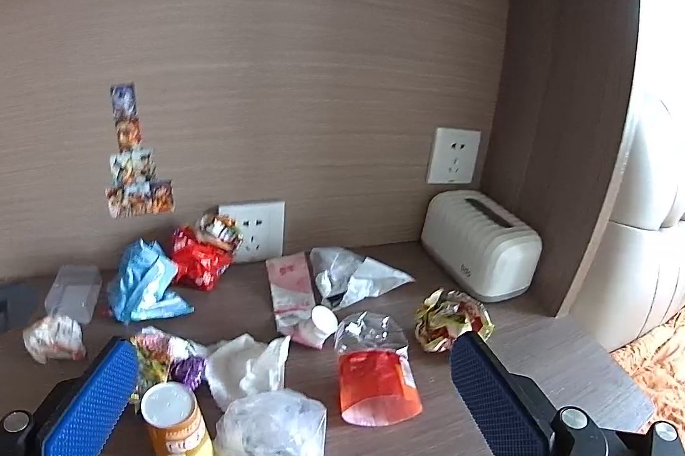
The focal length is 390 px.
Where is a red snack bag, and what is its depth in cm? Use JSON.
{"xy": [198, 261], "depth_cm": 43.7}
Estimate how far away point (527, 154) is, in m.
0.46
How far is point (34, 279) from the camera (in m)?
0.45
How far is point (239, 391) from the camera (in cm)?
31.3
